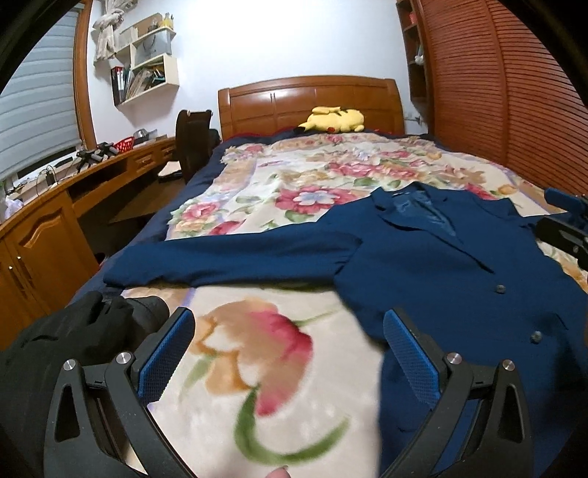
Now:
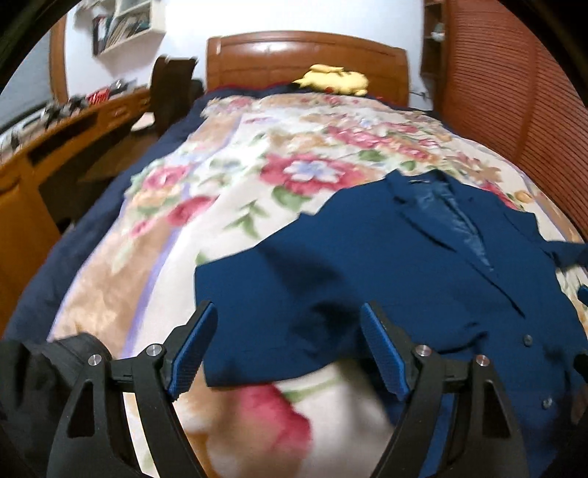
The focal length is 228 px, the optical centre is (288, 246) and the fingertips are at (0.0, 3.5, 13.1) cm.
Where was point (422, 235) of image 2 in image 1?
[396, 227]
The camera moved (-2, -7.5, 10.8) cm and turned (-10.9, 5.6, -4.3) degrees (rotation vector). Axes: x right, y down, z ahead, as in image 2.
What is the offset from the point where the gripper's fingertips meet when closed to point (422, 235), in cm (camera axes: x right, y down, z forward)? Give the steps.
Match in image 1: (396, 227)
Lens distortion: too large to triangulate
Depth ≈ 26.0 cm
Right of the camera ≈ 17.4 cm
Down from the camera ≈ -1.4 cm
From the fingertips = (right, down, depth) − fingertips = (17.4, -1.4, 26.0) − (0.0, 3.5, 13.1) = (17.4, -4.9, 12.9) cm
Would closing now pinch that exact spot? no
